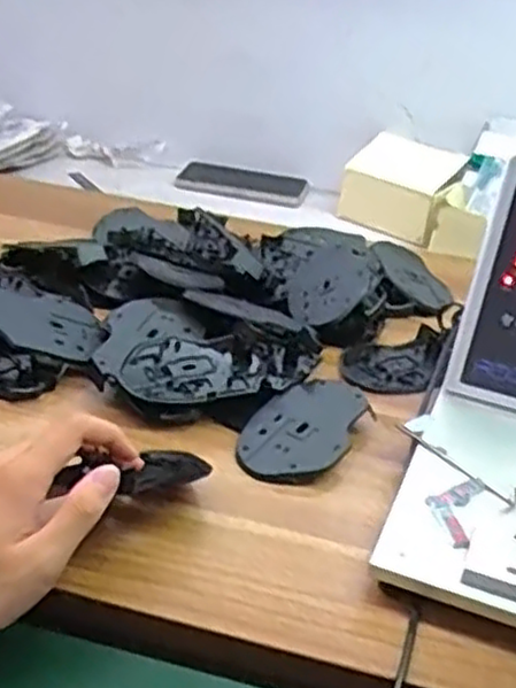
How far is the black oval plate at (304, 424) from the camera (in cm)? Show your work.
Edge pixels: (254, 414), (373, 414)
Real size ≈ 8.4 cm
Size in pixels = 373 − 254 = 119 px
Focal length ≈ 820 px
Distance = focal length × real size / size in pixels = 820 × 8.4 / 119 = 57.9 cm
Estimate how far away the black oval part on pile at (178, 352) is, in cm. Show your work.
Edge pixels: (112, 311), (255, 392)
Real size ≈ 12.5 cm
Size in pixels = √((255 − 112)² + (392 − 311)²) = 164 px
Distance = focal length × real size / size in pixels = 820 × 12.5 / 164 = 62.5 cm
